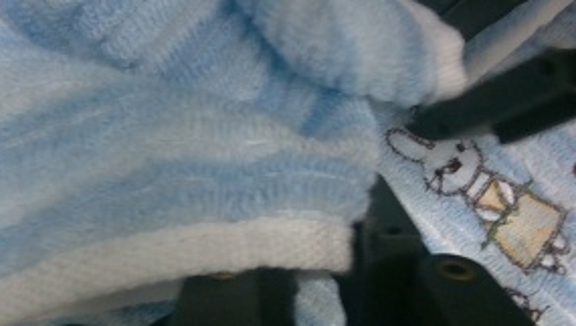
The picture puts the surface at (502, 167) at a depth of 13.5 centimetres.
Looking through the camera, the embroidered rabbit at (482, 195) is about 13.1 centimetres away.
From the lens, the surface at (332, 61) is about 8.8 centimetres away.
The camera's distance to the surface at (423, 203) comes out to 12.8 centimetres.
